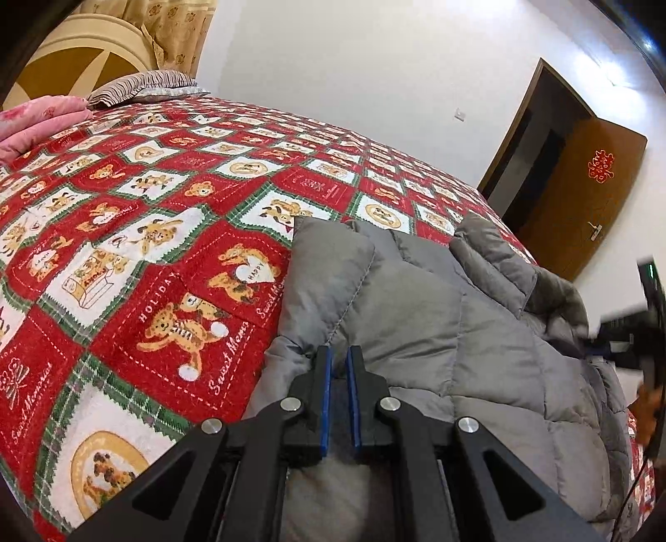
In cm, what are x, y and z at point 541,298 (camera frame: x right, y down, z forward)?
(24.5, 1.5, 23.8)

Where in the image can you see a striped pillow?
[141,85]

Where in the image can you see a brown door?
(583, 200)

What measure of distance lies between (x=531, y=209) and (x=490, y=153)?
0.869 m

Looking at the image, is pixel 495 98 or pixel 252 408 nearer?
pixel 252 408

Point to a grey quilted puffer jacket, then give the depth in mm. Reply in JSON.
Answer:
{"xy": [437, 316], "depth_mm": 159}

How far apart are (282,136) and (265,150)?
0.555ft

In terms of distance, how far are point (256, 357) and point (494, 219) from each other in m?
0.812

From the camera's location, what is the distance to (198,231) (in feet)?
0.578

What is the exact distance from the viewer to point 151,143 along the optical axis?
0.298 metres

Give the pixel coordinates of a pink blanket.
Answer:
(36, 118)

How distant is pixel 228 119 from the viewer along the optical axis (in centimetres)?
53.6

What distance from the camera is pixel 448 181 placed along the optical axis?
84.1 centimetres

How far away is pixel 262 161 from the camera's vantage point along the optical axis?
1.112 ft

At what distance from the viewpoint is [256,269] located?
0.168m

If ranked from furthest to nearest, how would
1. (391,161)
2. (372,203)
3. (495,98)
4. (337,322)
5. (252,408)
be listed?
(495,98) → (391,161) → (372,203) → (337,322) → (252,408)

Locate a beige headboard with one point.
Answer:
(75, 58)

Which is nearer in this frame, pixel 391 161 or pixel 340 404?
pixel 340 404

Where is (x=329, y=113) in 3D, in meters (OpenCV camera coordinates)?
(-0.062, -1.309, 1.640)

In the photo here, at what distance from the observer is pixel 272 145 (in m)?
0.435

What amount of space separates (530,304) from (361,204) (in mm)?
250

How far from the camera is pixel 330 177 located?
14.50 inches
